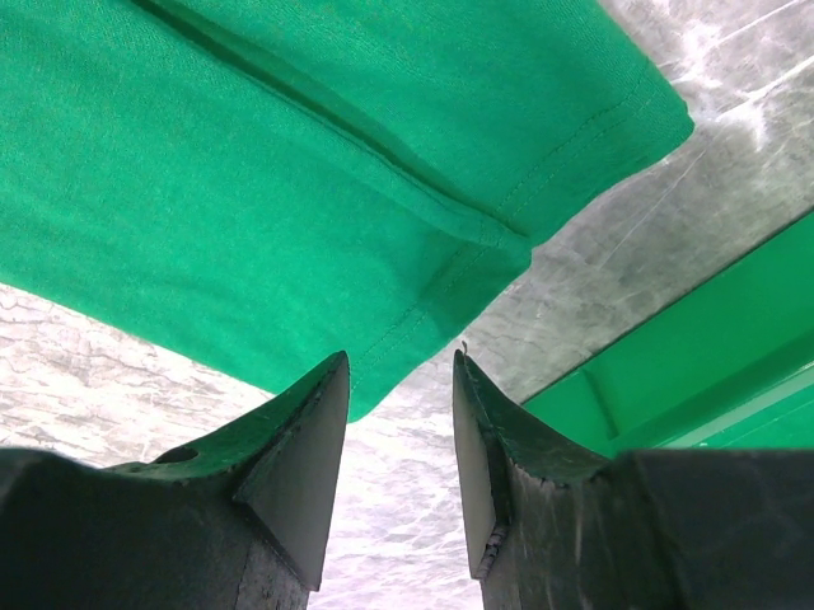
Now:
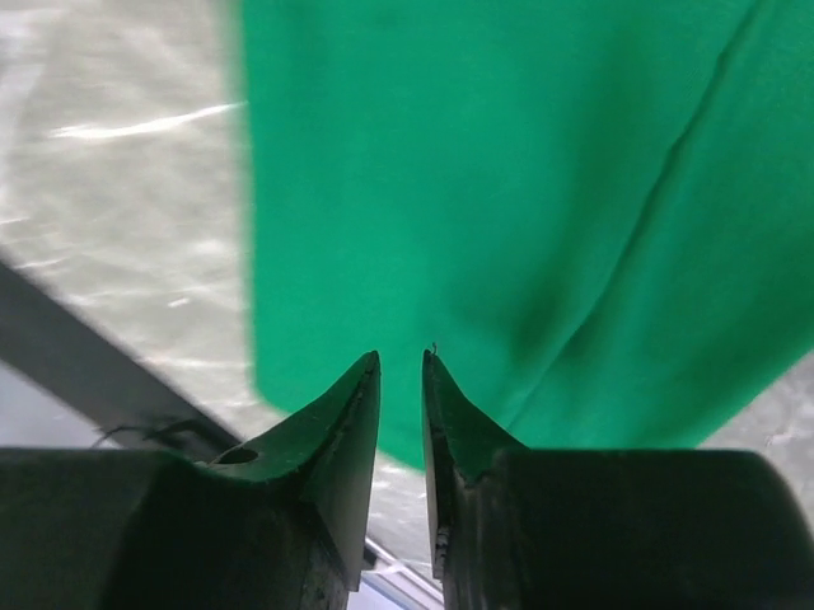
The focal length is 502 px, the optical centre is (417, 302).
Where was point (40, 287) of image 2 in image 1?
out of view
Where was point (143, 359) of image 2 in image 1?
out of view
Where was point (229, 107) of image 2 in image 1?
out of view
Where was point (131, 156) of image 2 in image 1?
out of view
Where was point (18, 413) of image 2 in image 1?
out of view
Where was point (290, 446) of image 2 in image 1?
on the gripper
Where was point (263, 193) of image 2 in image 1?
out of view
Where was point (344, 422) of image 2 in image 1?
on the gripper
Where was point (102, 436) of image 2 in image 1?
out of view
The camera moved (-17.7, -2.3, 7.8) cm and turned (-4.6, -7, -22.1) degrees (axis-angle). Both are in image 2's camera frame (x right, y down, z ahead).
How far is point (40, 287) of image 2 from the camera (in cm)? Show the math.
Same point in image 1: out of view, so can't triangulate
Depth by eye ≈ 25.9 cm
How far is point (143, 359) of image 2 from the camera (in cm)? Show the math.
Same point in image 1: out of view, so can't triangulate
Depth by eye ≈ 28.2 cm
